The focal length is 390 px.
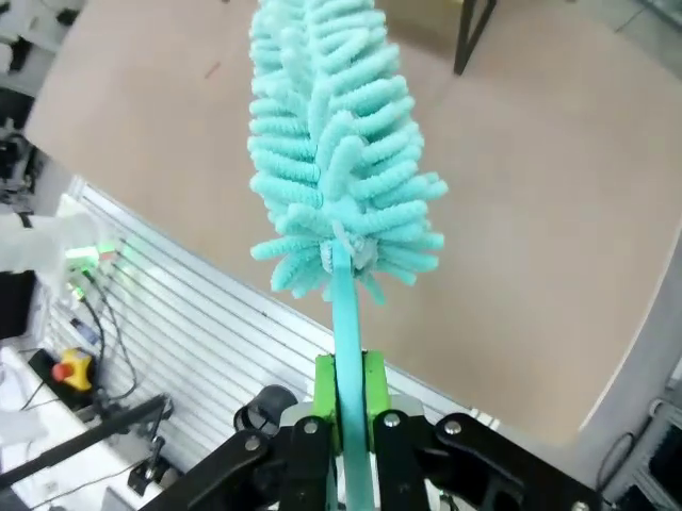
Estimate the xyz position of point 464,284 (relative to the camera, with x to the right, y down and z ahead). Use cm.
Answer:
(15.1, 2.7, 45.8)

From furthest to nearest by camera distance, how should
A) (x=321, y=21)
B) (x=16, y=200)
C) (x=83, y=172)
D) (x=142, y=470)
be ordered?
(x=16, y=200) → (x=142, y=470) → (x=83, y=172) → (x=321, y=21)

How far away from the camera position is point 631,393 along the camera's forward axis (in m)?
1.152

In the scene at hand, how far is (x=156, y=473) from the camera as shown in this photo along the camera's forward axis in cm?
63.9

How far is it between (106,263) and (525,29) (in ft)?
2.913

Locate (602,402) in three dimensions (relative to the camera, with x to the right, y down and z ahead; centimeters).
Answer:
(100.8, 54.3, 117.8)

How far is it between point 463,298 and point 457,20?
1.256 ft

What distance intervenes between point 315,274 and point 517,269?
1.197 ft

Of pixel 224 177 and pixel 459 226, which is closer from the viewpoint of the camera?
pixel 459 226

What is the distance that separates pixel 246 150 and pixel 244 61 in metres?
0.146

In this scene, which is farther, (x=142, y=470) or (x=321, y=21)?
(x=142, y=470)

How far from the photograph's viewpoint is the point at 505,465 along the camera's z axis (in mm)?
80

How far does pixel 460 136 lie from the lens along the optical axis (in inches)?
17.84

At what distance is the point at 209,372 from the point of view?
0.688 meters

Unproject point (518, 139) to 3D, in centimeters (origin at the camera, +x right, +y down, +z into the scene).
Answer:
(22.5, -15.7, 43.8)

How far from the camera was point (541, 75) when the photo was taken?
0.426 m

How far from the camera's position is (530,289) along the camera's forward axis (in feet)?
1.447

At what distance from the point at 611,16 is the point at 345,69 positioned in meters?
1.817

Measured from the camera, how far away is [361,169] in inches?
5.51

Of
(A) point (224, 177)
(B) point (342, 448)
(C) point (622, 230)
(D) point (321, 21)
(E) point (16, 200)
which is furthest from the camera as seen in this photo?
(E) point (16, 200)

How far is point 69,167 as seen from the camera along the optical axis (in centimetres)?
58.5

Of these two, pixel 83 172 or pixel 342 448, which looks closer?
pixel 342 448

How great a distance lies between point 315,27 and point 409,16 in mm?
409
